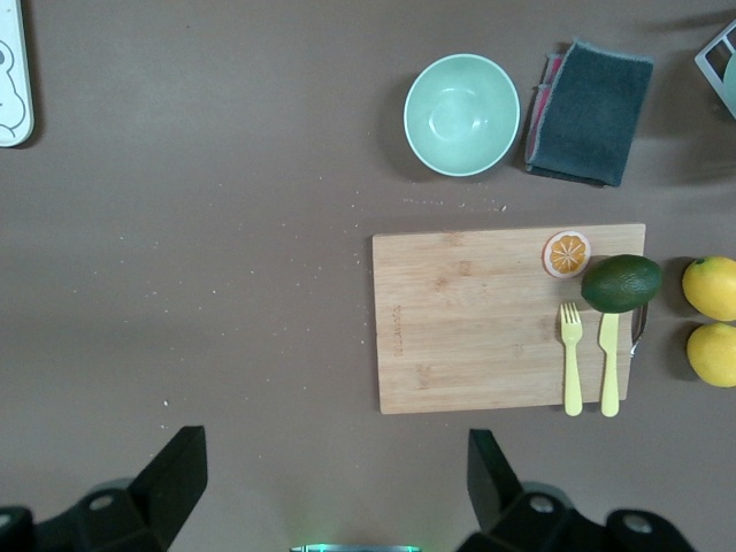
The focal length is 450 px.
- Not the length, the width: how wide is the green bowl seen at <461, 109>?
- 12.0 cm
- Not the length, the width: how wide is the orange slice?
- 5.7 cm
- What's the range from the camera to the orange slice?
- 53.4 cm
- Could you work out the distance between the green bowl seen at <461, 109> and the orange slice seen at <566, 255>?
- 21.3 cm
